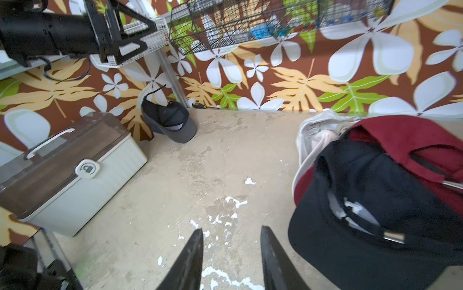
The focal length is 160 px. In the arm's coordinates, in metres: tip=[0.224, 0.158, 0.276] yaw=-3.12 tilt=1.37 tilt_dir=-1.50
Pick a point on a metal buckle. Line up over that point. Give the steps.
Metal buckle: at (393, 237)
Where the gripper would land: below the picture
Gap right in the picture: about 0.186 m
Gap up in the picture: about 0.065 m
Picture right, in the arm's axes = (cos(yaw), sin(yaw)) = (cos(-3.12), sin(-3.12)) = (-1.000, -0.022)
Picture up, in the arm's axes = (-sin(yaw), cos(yaw)) = (0.022, -1.000)
Move = gap right * picture right + gap up * picture up = 0.186 * (-1.000, -0.022) + 0.065 * (0.022, -1.000) = (-0.185, -0.069) m
New position = tip + move = (0.224, 0.158) + (-0.185, -0.069) = (0.039, 0.089) m
Length of the move = sqrt((-0.185)^2 + (-0.069)^2) = 0.197 m
Already lined up (within 0.02 m)? 0.197 >= 0.02, so no
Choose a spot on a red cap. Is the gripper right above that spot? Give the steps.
Red cap: at (405, 135)
Where the gripper would land: below the picture
Gap right in the picture: about 0.257 m
Gap up in the picture: about 0.172 m
Picture right, in the arm's axes = (cos(yaw), sin(yaw)) = (cos(-3.12), sin(-3.12)) = (-1.000, -0.022)
Picture up, in the arm's axes = (-sin(yaw), cos(yaw)) = (0.022, -1.000)
Move = gap right * picture right + gap up * picture up = 0.257 * (-1.000, -0.022) + 0.172 * (0.022, -1.000) = (-0.253, -0.178) m
New position = tip + move = (0.224, 0.158) + (-0.253, -0.178) = (-0.029, -0.020) m
Length of the move = sqrt((-0.253)^2 + (-0.178)^2) = 0.309 m
Lined up (within 0.02 m)? 0.309 >= 0.02, so no
